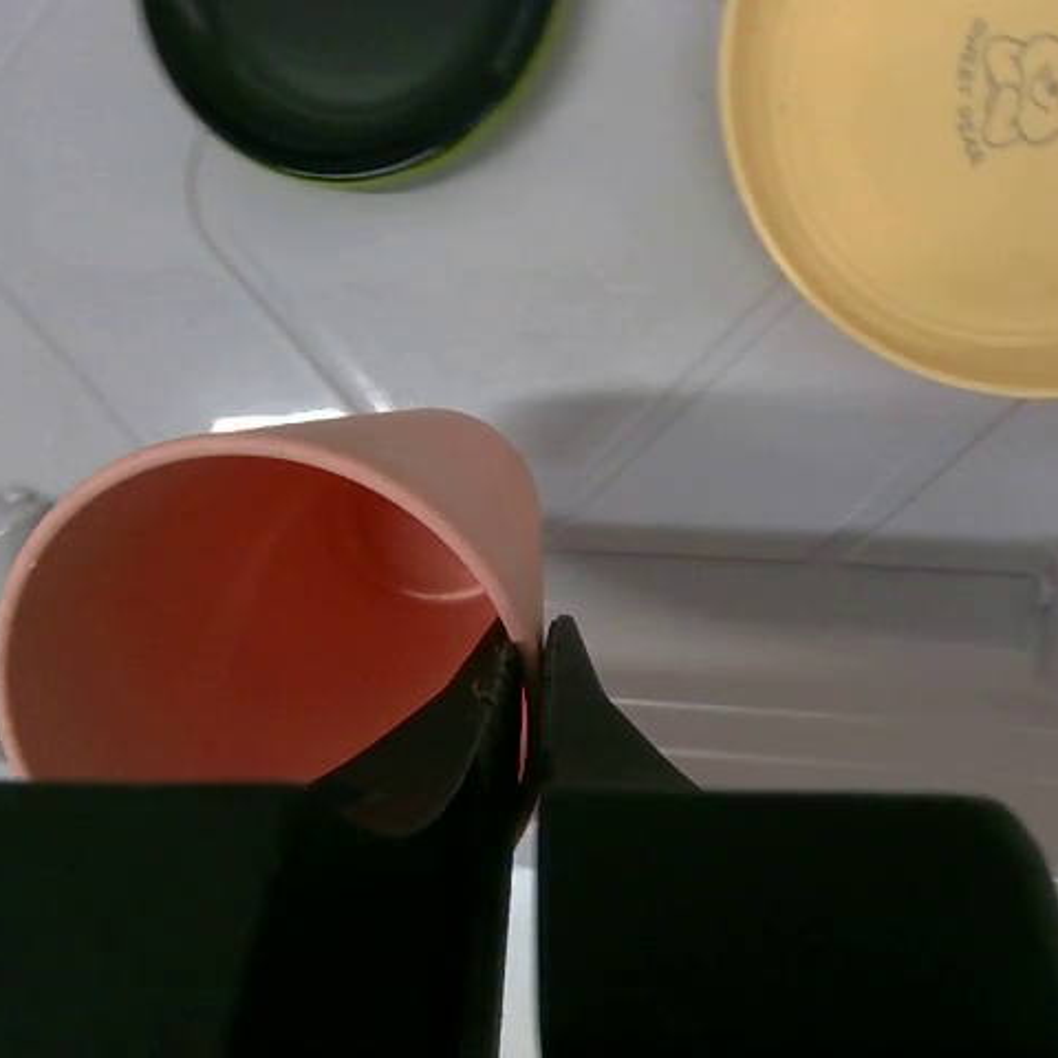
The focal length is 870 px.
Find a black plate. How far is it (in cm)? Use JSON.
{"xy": [333, 89], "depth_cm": 29.7}
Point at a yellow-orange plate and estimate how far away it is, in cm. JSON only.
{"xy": [1003, 186], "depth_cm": 27.5}
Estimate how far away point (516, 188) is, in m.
0.303
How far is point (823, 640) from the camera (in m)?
0.310
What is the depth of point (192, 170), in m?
0.321
